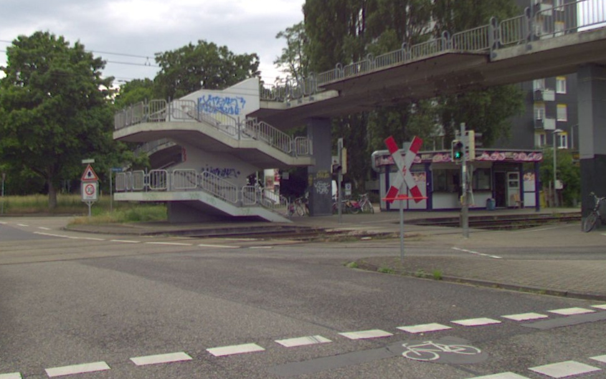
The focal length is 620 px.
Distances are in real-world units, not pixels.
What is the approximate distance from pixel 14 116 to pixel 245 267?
33387 mm

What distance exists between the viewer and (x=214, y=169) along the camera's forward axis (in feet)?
96.1

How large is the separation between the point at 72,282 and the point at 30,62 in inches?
1475

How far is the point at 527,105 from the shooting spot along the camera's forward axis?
2733 inches

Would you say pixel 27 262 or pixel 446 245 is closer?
pixel 27 262

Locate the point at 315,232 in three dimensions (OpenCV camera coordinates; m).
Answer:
(0.41, 1.66, 25.02)

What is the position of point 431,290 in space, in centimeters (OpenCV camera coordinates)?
(176, 138, 920)

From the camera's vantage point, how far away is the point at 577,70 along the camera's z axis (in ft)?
70.1

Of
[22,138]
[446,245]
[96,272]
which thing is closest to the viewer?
[96,272]

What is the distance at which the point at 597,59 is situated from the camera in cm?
2072

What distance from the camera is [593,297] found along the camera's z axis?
852 centimetres

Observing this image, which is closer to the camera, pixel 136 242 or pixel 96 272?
pixel 96 272

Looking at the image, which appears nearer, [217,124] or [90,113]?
[217,124]

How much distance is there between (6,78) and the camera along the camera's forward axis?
42711 millimetres

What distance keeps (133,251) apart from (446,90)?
567 inches

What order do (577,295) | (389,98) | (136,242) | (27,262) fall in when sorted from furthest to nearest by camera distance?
(389,98) → (136,242) → (27,262) → (577,295)

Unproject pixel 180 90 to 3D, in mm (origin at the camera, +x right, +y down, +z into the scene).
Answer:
(-11042, -8590, 54646)

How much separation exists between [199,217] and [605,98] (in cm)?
1653

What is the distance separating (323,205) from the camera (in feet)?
108

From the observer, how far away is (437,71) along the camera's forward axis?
2410cm

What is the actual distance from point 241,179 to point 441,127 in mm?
35178

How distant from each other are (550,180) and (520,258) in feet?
96.9

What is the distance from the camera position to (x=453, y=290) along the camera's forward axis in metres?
9.25
